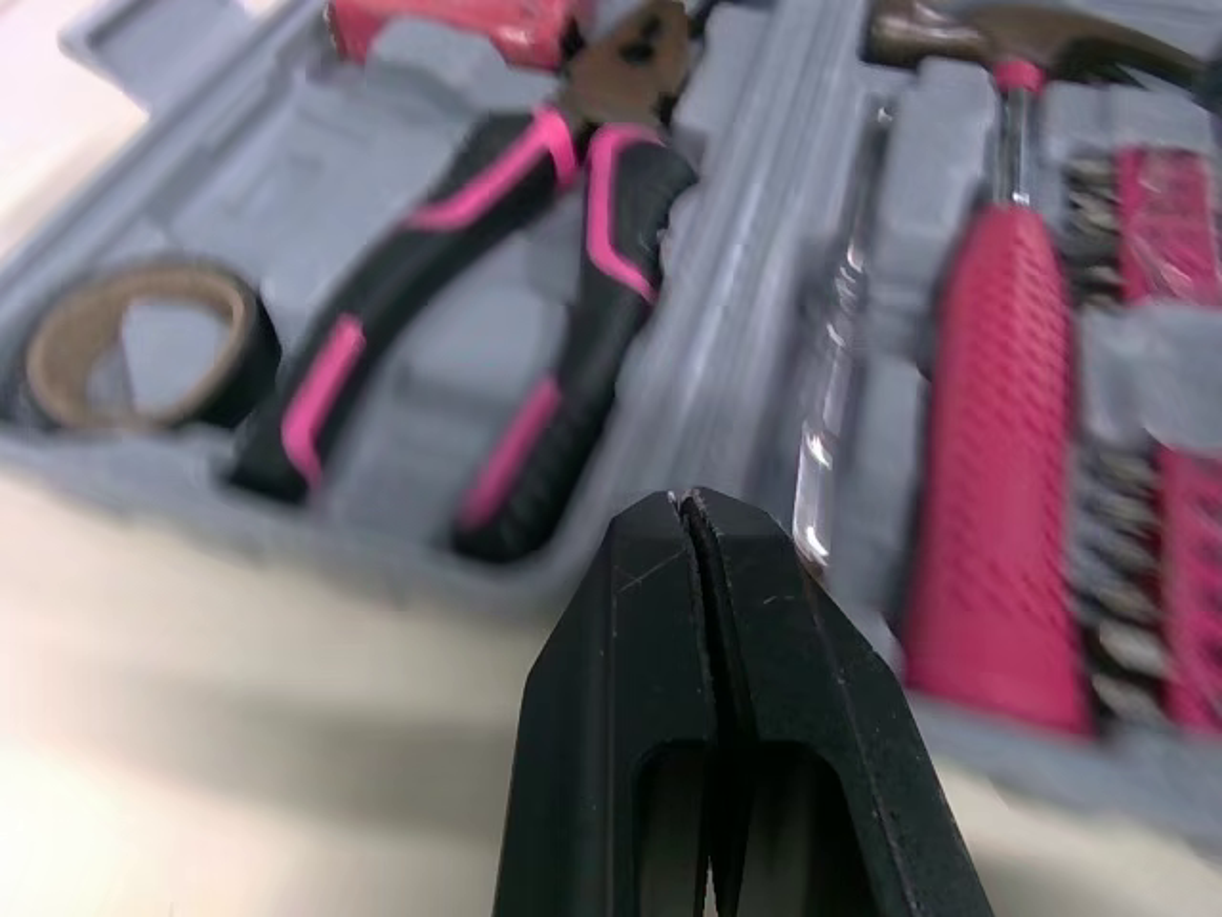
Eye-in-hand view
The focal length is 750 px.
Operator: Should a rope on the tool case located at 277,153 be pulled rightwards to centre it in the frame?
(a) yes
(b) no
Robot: (a) yes
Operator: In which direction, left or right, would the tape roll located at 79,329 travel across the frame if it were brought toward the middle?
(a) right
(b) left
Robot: (a) right
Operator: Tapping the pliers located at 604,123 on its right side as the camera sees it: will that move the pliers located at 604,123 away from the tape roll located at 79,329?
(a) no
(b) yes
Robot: (a) no
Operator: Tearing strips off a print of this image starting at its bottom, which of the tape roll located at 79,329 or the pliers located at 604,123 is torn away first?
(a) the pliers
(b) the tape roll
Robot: (b) the tape roll
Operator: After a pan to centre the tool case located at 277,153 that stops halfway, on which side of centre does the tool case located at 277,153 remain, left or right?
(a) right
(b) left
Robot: (b) left
